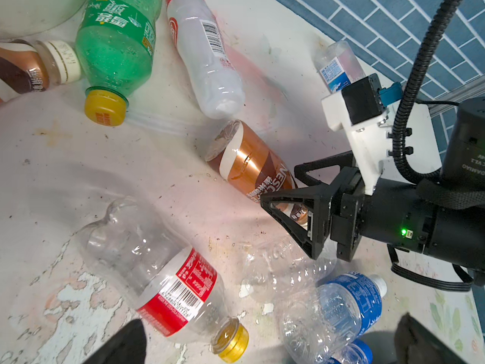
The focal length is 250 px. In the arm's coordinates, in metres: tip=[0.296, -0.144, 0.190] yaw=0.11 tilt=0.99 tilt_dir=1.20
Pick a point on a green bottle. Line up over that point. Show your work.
Green bottle: at (116, 35)
Where the gripper would land: (170, 309)
Error right in the image ≈ -0.072 m
Error up in the image ≈ 0.200 m
Image right, in the arm's axes = (cos(yaw), sin(yaw)) = (cos(0.11), sin(0.11)) = (0.994, 0.110)
Image up, in the arm's axes = (-sin(yaw), cos(yaw)) = (-0.110, 0.994)
Move = error right × image right + error up × image up = -0.072 × (0.994, 0.110) + 0.200 × (-0.110, 0.994) = (-0.094, 0.191) m
Target = tip + move = (0.296, -0.144) + (-0.094, 0.191) = (0.202, 0.047) m
Distance to move = √((-0.094)² + 0.191²) = 0.213 m
Lined up already (within 0.02 m)? 0.213 ≥ 0.02, so no
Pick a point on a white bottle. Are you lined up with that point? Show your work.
White bottle: at (217, 84)
Where the gripper would land: (170, 309)
Error right in the image ≈ 0.023 m
Error up in the image ≈ 0.202 m
Image right, in the arm's axes = (cos(yaw), sin(yaw)) = (cos(0.11), sin(0.11)) = (0.994, 0.110)
Image up, in the arm's axes = (-sin(yaw), cos(yaw)) = (-0.110, 0.994)
Move = error right × image right + error up × image up = 0.023 × (0.994, 0.110) + 0.202 × (-0.110, 0.994) = (0.001, 0.203) m
Target = tip + move = (0.296, -0.144) + (0.001, 0.203) = (0.297, 0.059) m
Distance to move = √(0.001² + 0.203²) = 0.203 m
Lined up (within 0.02 m)? 0.203 ≥ 0.02, so no
